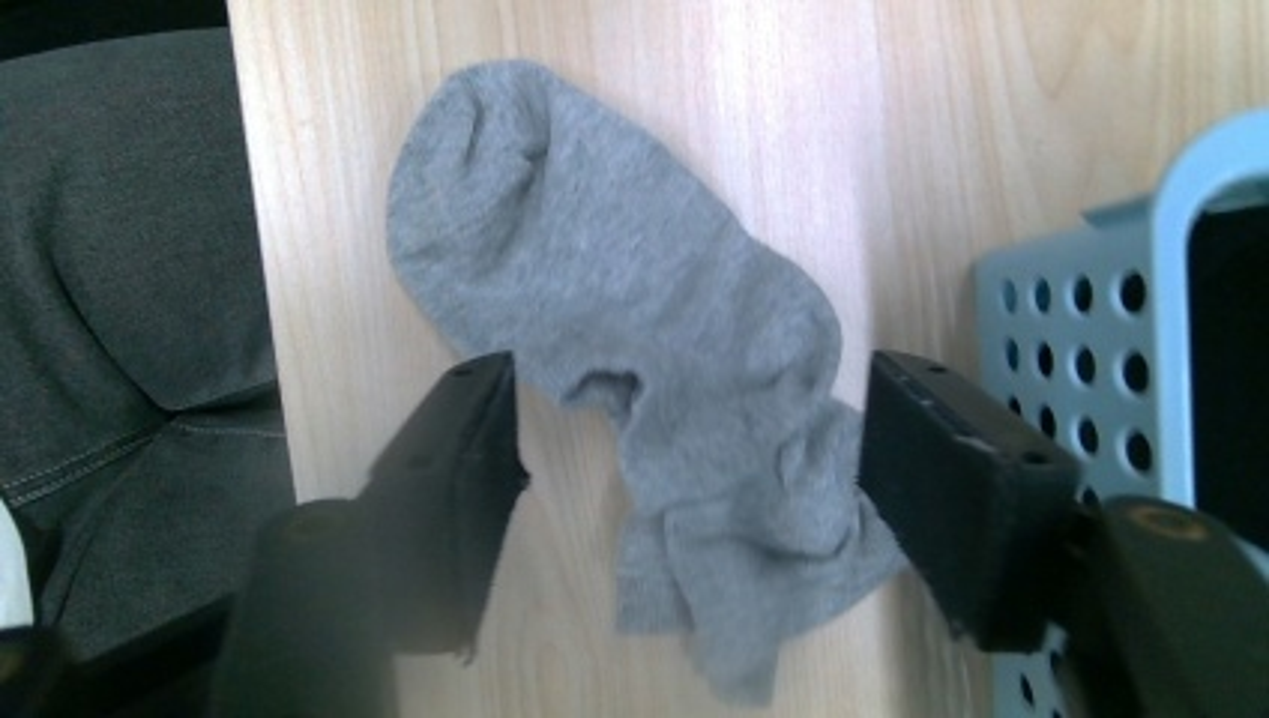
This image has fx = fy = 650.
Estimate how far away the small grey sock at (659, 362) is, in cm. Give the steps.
Real size ≈ 18.3 cm
Endpoints: (474, 70), (824, 621)
Size in the image = √((824 − 474)² + (621 − 70)²) = 653 px
Depth = focal length × real size / size in the image = 650 × 18.3 / 653 = 18.2 cm
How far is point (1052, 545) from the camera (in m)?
0.071
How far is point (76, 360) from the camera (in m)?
0.286
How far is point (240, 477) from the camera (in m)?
0.318
